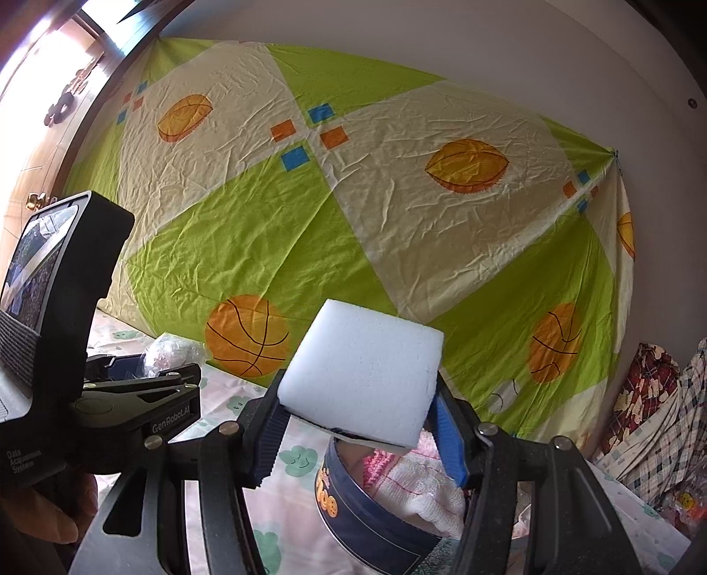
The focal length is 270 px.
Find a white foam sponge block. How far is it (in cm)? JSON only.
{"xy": [362, 372], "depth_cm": 10.1}
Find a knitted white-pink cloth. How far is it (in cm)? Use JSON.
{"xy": [416, 490], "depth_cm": 19.3}
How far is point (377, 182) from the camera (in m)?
0.39
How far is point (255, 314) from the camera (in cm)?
40.0
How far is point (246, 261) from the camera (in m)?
0.39
